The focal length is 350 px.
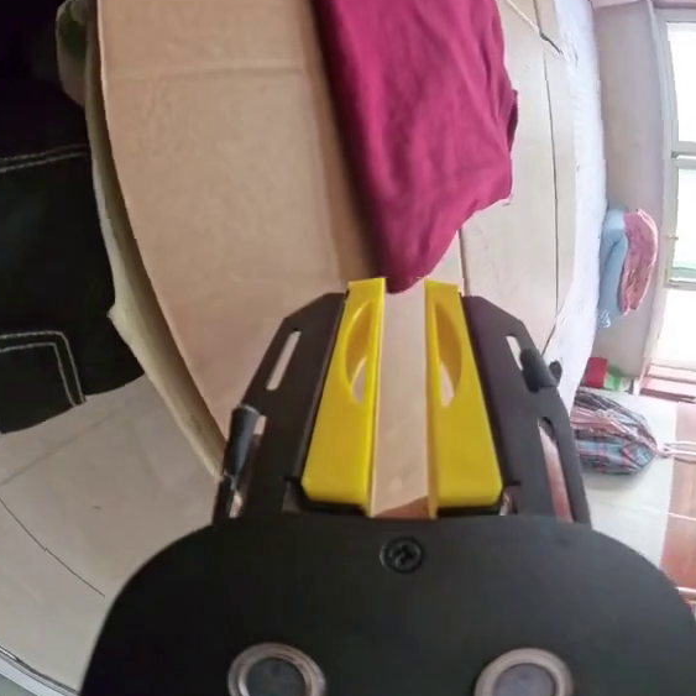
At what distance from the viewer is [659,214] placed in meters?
2.182

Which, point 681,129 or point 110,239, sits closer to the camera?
point 110,239

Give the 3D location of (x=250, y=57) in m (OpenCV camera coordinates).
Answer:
(-0.073, -0.184, 0.172)

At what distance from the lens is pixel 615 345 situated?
123.01 inches

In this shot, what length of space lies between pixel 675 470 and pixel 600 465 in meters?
0.762

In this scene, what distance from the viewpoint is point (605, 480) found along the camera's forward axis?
7.389 ft

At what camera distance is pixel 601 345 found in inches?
126.26

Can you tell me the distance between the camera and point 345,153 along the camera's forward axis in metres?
0.253

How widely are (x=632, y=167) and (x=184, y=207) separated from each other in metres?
3.580

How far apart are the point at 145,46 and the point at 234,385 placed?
0.217m

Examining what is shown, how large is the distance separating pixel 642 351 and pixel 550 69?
3.631m

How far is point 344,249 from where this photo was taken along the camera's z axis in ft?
0.913

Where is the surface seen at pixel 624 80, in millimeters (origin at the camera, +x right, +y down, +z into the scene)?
(2353, -2227, 1736)

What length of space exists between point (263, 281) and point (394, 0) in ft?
0.948

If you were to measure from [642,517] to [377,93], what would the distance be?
3.075 m

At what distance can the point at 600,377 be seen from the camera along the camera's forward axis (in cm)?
309.7

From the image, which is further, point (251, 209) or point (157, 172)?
point (251, 209)

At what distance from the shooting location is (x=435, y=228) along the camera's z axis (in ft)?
1.003

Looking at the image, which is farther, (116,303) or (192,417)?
(192,417)

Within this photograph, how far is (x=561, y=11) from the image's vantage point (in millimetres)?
862

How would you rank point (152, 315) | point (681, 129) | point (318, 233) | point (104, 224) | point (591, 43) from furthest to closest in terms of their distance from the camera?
1. point (681, 129)
2. point (591, 43)
3. point (318, 233)
4. point (152, 315)
5. point (104, 224)

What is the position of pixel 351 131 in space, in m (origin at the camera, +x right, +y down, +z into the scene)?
(-0.001, -0.171, 0.241)

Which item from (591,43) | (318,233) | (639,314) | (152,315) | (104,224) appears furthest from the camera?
(639,314)
